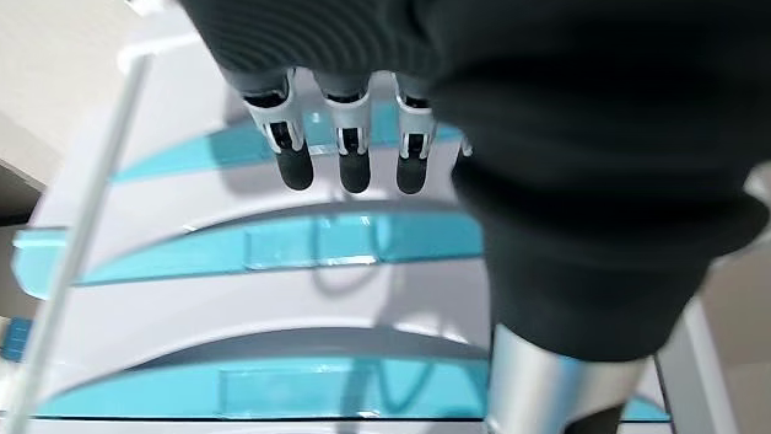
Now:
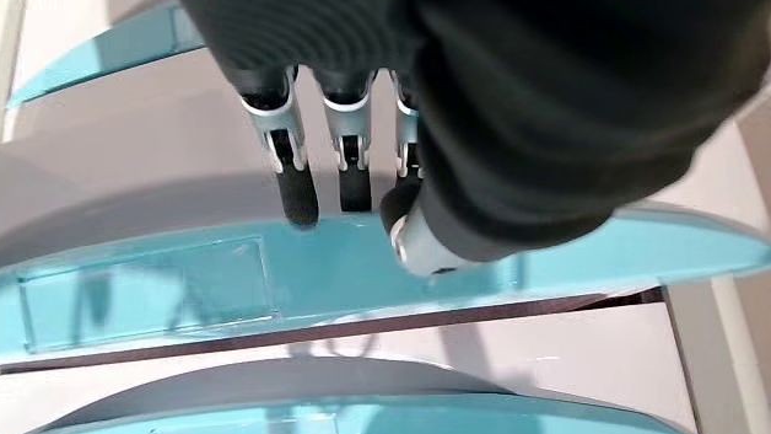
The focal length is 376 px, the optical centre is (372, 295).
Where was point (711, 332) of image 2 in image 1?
out of view
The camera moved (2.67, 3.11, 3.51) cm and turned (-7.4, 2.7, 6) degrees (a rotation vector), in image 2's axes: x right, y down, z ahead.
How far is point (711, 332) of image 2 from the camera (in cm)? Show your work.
Same point in image 1: out of view, so can't triangulate
Depth ≈ 14.9 cm
